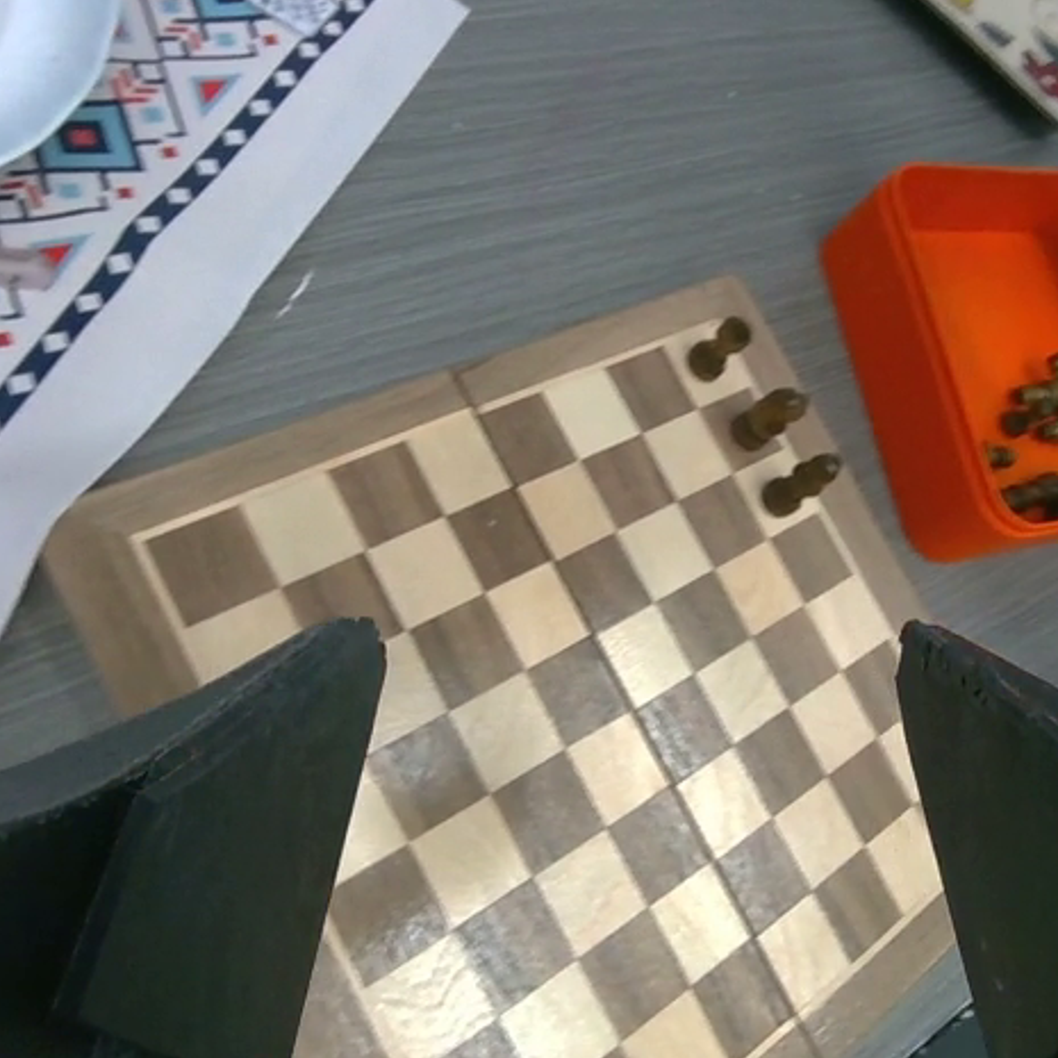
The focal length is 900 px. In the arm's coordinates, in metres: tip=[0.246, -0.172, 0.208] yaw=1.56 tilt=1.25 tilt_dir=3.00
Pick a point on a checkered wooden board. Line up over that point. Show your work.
Checkered wooden board: at (638, 849)
Where the gripper would land: (448, 745)
Error right in the picture ≈ 0.068 m
Error up in the picture ≈ -0.032 m
Picture right, in the arm's axes = (cos(yaw), sin(yaw)) = (cos(1.56), sin(1.56)) = (0.011, 1.000)
Picture up, in the arm's axes = (-sin(yaw), cos(yaw)) = (-1.000, 0.011)
Move = error right × picture right + error up × picture up = 0.068 × (0.011, 1.000) + (-0.032) × (-1.000, 0.011) = (0.033, 0.068) m
New position = tip + move = (0.246, -0.172) + (0.033, 0.068) = (0.279, -0.104) m
Distance to move = √(0.033² + 0.068²) = 0.076 m
Already lined up (within 0.02 m)? 0.076 ≥ 0.02, so no
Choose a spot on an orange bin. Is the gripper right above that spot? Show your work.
Orange bin: at (965, 274)
Where the gripper would land: (448, 745)
Error right in the picture ≈ 0.267 m
Error up in the picture ≈ 0.268 m
Picture right, in the arm's axes = (cos(yaw), sin(yaw)) = (cos(1.56), sin(1.56)) = (0.011, 1.000)
Picture up, in the arm's axes = (-sin(yaw), cos(yaw)) = (-1.000, 0.011)
Move = error right × picture right + error up × picture up = 0.267 × (0.011, 1.000) + 0.268 × (-1.000, 0.011) = (-0.265, 0.270) m
New position = tip + move = (0.246, -0.172) + (-0.265, 0.270) = (-0.019, 0.098) m
Distance to move = √((-0.265)² + 0.270²) = 0.378 m
Lined up (within 0.02 m)? 0.378 ≥ 0.02, so no
